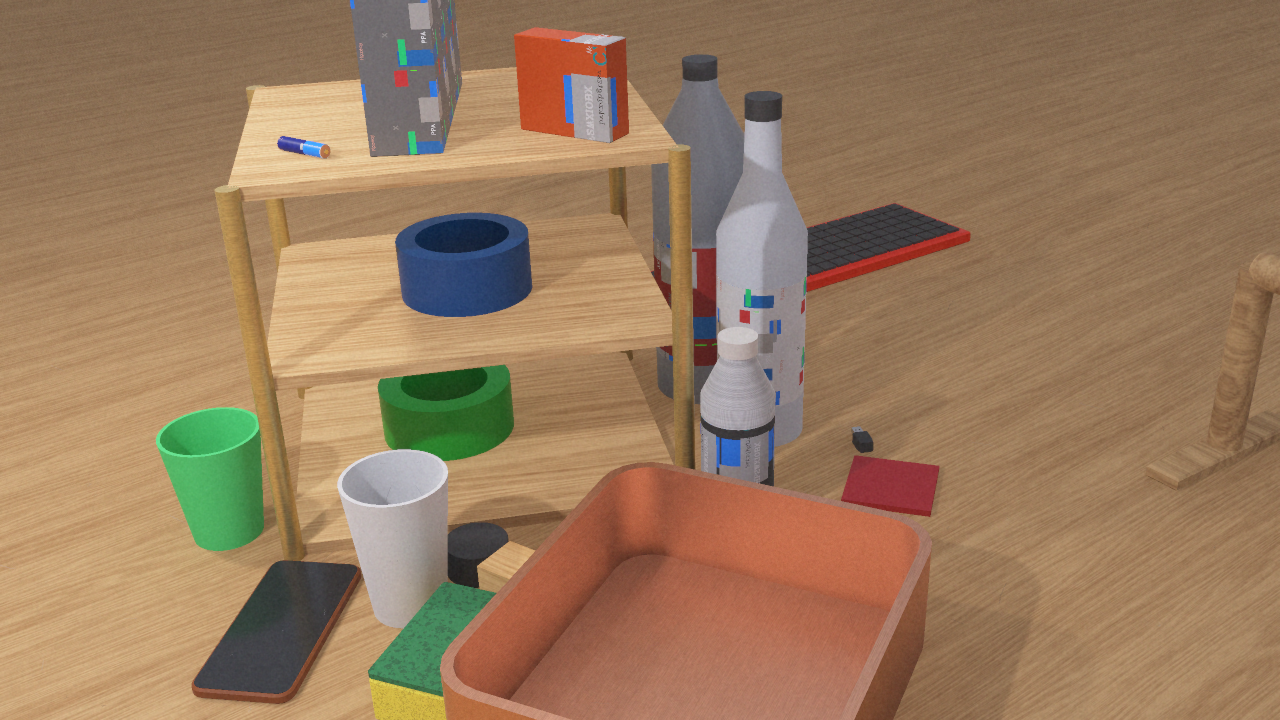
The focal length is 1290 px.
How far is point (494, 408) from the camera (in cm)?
110.6
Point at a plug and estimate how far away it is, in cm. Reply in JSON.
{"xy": [861, 440], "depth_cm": 110.8}
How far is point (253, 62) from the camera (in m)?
2.479
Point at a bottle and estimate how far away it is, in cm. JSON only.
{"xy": [766, 262], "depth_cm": 104.6}
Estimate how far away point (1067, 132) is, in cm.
191.3
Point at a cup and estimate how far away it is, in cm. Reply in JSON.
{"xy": [216, 478], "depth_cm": 97.2}
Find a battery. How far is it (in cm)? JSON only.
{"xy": [303, 147], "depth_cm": 92.0}
